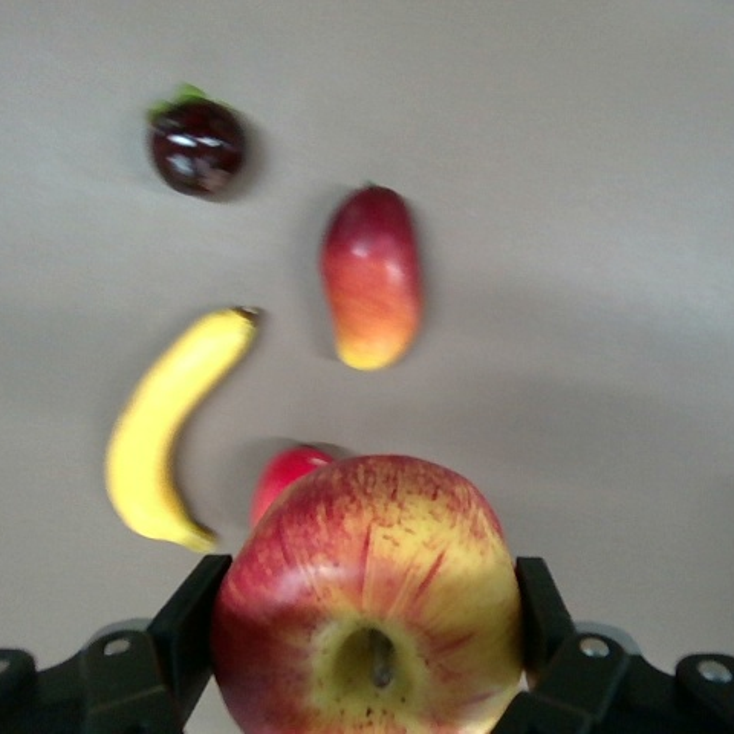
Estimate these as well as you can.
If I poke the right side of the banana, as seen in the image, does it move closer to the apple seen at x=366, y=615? No.
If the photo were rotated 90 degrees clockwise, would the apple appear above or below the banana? Below.
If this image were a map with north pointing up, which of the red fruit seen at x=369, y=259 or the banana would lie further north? The red fruit.
